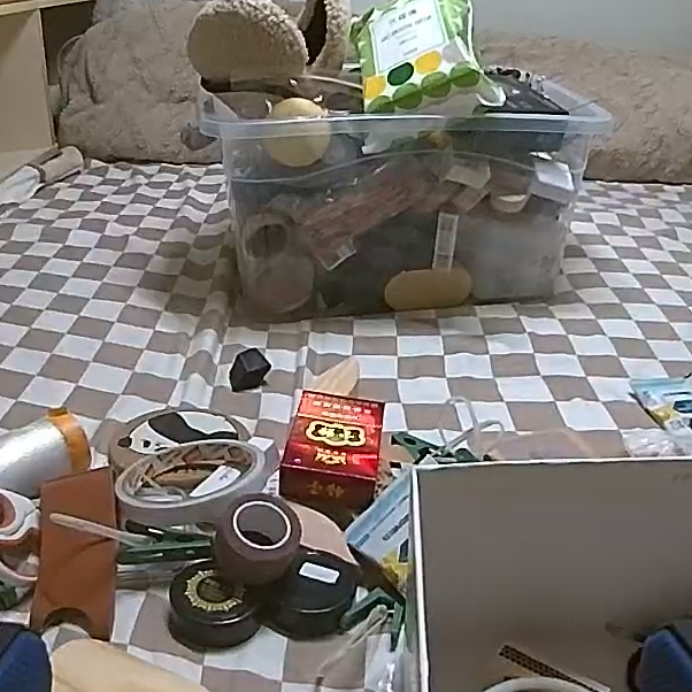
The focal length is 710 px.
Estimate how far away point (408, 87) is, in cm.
53.6
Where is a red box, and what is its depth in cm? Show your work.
Pixel: (330, 454)
Endpoints: (284, 447), (380, 462)
Apparent size = sqrt((380 - 284)^2 + (462 - 447)^2) = 97 px
True size: about 5.7 cm
Depth = focal length * true size / apparent size = 710 * 5.7 / 97 = 41.7 cm
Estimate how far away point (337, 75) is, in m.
0.566
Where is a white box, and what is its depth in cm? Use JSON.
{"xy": [547, 559], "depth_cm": 29.0}
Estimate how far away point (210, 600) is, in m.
0.343
